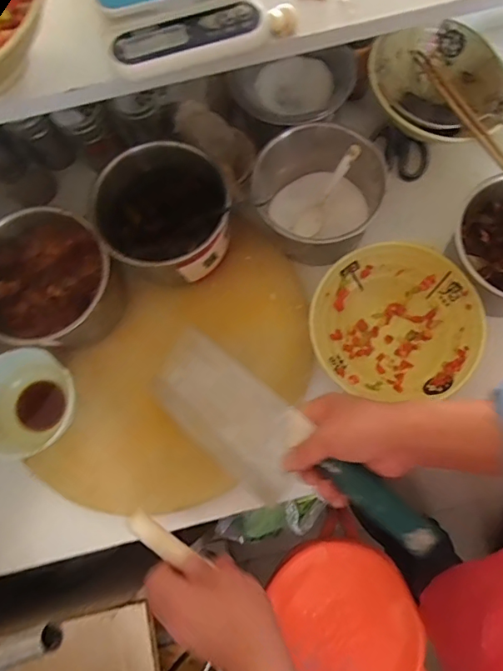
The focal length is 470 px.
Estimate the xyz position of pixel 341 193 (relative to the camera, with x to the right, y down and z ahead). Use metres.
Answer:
(0.118, -0.186, 0.602)

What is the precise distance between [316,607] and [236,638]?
0.481 m

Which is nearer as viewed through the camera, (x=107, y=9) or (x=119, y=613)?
(x=107, y=9)

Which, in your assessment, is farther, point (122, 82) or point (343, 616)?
point (343, 616)

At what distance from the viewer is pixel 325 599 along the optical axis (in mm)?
794

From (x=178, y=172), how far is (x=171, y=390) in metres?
0.249

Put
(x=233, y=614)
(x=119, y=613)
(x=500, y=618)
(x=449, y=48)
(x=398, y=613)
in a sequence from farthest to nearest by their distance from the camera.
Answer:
(x=398, y=613), (x=449, y=48), (x=119, y=613), (x=500, y=618), (x=233, y=614)

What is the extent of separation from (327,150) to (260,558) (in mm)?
1044

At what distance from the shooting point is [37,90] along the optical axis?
412 mm

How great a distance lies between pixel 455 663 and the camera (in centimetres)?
52.5

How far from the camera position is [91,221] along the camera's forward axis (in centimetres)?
53.8

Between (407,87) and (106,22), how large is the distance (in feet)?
1.386

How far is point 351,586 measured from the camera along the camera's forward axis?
79.4 centimetres

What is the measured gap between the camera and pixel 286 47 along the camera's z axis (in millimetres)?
410

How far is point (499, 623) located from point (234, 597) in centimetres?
30.1

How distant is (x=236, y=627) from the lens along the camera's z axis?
0.383 metres

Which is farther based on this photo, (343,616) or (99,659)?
(343,616)

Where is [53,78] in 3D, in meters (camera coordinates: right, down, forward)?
(-0.170, -0.223, 0.412)

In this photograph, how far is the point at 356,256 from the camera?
0.551 meters

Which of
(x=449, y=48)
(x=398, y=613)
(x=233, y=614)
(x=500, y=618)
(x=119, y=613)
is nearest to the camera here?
(x=233, y=614)

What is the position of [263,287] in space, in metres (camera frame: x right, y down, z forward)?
(0.016, -0.062, 0.588)

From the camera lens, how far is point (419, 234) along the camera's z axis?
66.3 centimetres

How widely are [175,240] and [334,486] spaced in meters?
0.333
